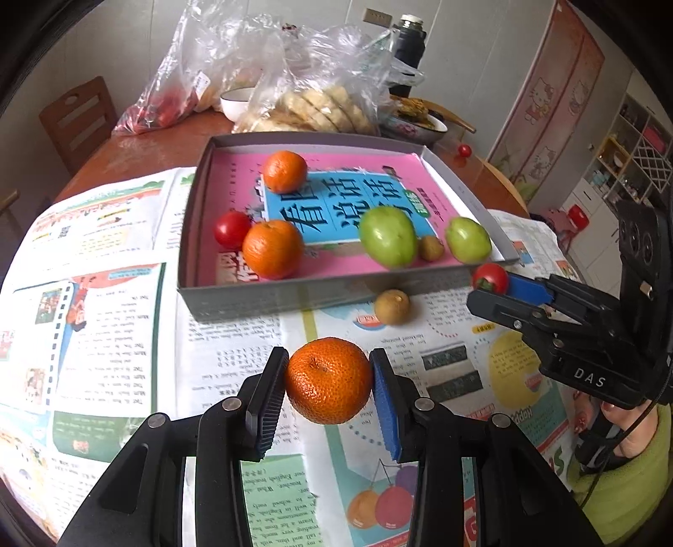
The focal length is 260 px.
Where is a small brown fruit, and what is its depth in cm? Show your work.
Position in the image: (391, 304)
Edges: (374, 307), (410, 307)
Size in pixels = 410 - 374 = 36 px
Physical size ≈ 2.6 cm
Distance = focal length * physical size / size in pixels = 260 * 2.6 / 36 = 18.8 cm
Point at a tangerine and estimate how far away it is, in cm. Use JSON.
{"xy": [272, 249], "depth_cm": 15.9}
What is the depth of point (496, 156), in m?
1.35
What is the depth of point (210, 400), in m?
0.13
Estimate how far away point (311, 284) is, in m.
0.16
